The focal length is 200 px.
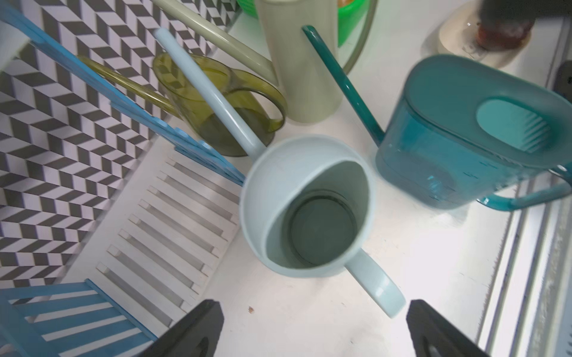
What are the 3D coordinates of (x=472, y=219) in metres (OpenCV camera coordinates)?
(0.292, 0.050, 0.333)

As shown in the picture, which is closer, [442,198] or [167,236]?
[442,198]

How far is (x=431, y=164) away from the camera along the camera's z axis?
0.26 meters

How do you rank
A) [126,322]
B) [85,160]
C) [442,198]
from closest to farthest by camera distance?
[442,198] → [126,322] → [85,160]

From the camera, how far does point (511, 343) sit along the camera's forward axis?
0.28 meters

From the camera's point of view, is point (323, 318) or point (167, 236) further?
point (167, 236)

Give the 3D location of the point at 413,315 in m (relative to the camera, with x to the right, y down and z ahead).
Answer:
(0.049, 0.051, 0.085)

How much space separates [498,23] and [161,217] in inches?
28.89

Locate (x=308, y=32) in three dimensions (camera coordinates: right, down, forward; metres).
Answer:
(0.014, -0.196, 0.271)

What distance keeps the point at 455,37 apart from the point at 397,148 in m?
0.33

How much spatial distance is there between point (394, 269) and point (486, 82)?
0.865ft

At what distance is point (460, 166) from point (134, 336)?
1.707ft

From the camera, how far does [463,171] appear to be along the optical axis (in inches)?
9.17

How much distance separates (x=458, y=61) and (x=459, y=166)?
4.28 inches

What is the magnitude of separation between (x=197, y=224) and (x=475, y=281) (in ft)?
1.59

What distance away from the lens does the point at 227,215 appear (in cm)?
38.8

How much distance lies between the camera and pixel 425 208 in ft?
1.14

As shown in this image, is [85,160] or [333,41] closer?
[333,41]

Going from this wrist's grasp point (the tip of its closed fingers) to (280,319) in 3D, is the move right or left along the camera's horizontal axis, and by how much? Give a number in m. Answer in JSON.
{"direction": "left", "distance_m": 0.030}

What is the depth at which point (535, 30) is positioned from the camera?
408 mm

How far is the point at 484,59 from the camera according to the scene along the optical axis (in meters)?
0.40

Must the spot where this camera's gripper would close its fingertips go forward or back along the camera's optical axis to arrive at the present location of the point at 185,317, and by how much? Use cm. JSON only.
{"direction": "back", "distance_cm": 2.0}

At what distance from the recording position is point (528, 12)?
1.141 ft

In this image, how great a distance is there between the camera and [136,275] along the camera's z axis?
1.246 feet

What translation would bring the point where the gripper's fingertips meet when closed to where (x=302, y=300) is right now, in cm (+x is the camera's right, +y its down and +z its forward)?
(0.8, 12.9, 24.0)

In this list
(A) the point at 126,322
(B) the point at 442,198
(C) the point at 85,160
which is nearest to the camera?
(B) the point at 442,198

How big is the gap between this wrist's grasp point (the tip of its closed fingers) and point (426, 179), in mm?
276
